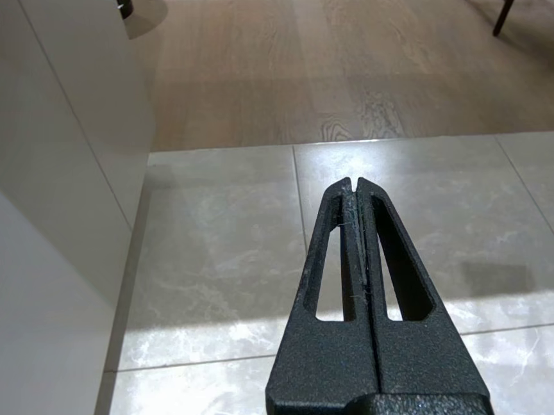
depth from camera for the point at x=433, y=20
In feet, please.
Around 5.8 feet.
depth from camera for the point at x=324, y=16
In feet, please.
Around 5.9 feet.
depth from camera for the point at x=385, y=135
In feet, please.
Around 4.1 feet.
